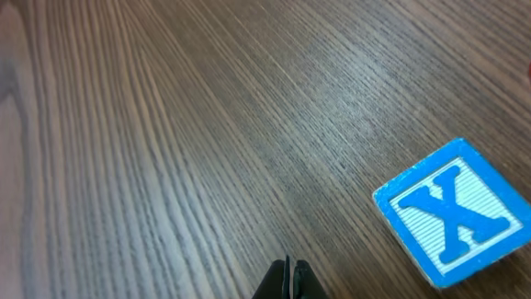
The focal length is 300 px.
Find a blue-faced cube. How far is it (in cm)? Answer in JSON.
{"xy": [462, 220], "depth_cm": 7.5}
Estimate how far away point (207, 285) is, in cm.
12.6
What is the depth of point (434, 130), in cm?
11.3
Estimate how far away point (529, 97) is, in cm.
10.5
